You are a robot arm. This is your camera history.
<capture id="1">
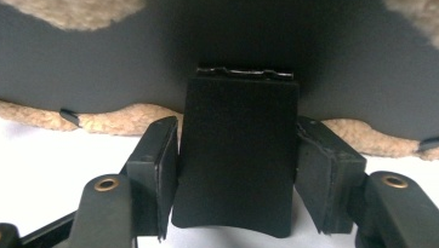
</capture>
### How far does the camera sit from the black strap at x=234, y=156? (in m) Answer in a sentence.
The camera sees the black strap at x=234, y=156 at a depth of 0.088m.

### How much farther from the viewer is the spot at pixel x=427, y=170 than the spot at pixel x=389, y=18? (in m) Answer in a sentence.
The additional distance from the camera to the spot at pixel x=427, y=170, beyond the spot at pixel x=389, y=18, is 0.060m.

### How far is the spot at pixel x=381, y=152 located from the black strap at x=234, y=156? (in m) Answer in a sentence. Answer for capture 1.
distance from the spot at pixel x=381, y=152 to the black strap at x=234, y=156 is roughly 0.089m

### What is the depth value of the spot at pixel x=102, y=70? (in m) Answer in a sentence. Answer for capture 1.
Relative to the camera, the spot at pixel x=102, y=70 sits at a depth of 0.114m.

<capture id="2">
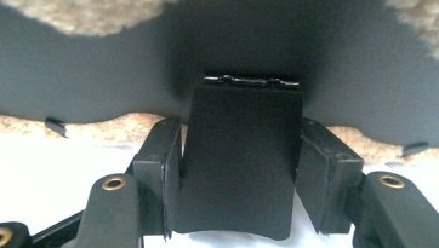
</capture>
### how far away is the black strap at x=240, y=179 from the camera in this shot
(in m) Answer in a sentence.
The black strap at x=240, y=179 appears at a camera distance of 0.091m.

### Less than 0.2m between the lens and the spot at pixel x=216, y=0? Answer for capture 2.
Yes.

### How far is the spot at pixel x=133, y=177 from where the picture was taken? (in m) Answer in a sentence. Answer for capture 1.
The depth of the spot at pixel x=133, y=177 is 0.069m.

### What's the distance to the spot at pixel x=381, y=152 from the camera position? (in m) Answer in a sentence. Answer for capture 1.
The z-distance from the camera to the spot at pixel x=381, y=152 is 0.133m.

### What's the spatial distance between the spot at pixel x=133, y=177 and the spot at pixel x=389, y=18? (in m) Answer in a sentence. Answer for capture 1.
The spot at pixel x=133, y=177 and the spot at pixel x=389, y=18 are 0.086m apart.

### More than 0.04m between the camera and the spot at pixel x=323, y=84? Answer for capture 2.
Yes.

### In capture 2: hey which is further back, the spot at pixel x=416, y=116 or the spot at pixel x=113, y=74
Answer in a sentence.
In terms of distance to the camera, between the spot at pixel x=416, y=116 and the spot at pixel x=113, y=74 the larger belongs to the spot at pixel x=416, y=116.

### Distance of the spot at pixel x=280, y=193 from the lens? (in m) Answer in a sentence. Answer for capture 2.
The range from the camera to the spot at pixel x=280, y=193 is 0.092m.

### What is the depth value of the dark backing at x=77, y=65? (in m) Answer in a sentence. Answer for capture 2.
The range from the camera to the dark backing at x=77, y=65 is 0.103m.

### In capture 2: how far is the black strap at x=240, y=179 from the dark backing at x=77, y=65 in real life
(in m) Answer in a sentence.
In the real scene, the dark backing at x=77, y=65 and the black strap at x=240, y=179 are separated by 0.078m, point to point.

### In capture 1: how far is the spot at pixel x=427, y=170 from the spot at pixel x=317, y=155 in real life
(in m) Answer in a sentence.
The 3D distance between the spot at pixel x=317, y=155 and the spot at pixel x=427, y=170 comes to 0.101m.

